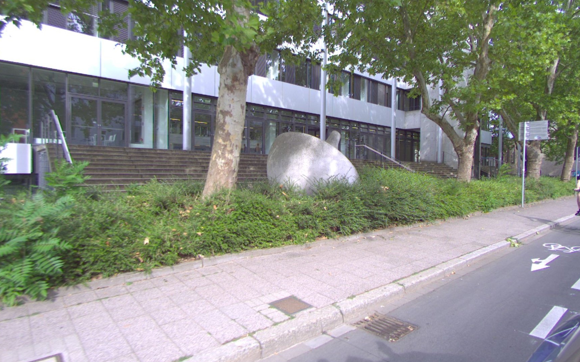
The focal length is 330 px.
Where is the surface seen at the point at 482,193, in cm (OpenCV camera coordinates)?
(660, 42, 1147)

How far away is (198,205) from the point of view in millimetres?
5148

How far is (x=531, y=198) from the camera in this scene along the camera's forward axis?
15.4m

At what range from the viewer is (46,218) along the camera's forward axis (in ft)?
12.1

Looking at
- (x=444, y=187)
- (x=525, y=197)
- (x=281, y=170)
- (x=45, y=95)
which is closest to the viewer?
(x=281, y=170)

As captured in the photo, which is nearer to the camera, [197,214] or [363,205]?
[197,214]

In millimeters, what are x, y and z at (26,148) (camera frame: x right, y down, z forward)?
(-10658, -1264, 13377)

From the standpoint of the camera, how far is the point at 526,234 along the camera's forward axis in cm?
795

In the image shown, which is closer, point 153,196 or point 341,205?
point 153,196

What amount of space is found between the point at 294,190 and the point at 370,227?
1960 mm

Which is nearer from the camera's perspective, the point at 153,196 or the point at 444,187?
the point at 153,196

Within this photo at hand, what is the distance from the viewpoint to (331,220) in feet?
21.2

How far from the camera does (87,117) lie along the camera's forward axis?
2206 cm

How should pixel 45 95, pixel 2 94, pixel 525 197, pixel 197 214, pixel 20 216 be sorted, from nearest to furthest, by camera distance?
1. pixel 20 216
2. pixel 197 214
3. pixel 525 197
4. pixel 2 94
5. pixel 45 95

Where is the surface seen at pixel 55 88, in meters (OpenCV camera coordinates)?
(-14.54, -5.52, 20.49)

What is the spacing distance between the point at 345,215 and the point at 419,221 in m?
2.98

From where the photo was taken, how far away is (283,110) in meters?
26.5

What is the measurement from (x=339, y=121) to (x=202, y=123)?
13.2 metres

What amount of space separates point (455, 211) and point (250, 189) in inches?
270

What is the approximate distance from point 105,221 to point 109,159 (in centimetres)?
786

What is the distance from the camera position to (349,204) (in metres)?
6.74

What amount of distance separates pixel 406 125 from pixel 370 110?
19.3ft

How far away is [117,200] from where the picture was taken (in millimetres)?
5238
